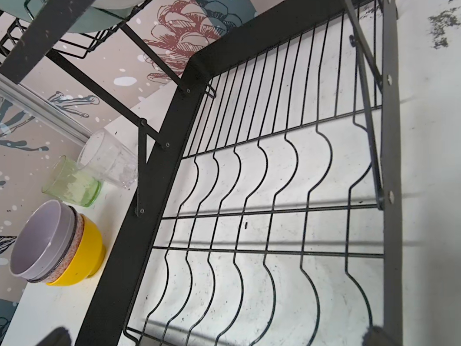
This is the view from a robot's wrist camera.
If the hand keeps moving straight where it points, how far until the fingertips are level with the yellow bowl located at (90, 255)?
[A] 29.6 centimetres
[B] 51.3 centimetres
A

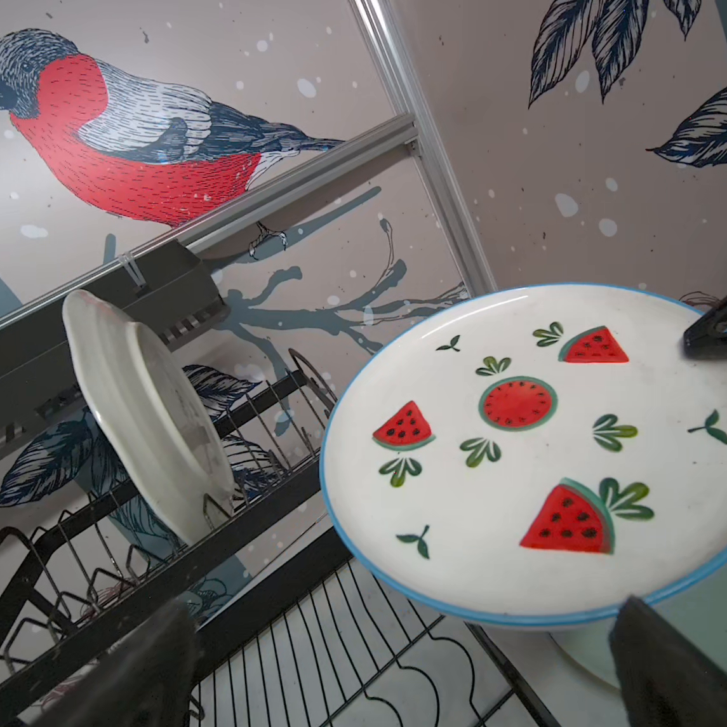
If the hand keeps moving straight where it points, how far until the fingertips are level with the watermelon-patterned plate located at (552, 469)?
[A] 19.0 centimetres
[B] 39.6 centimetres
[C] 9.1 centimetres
C

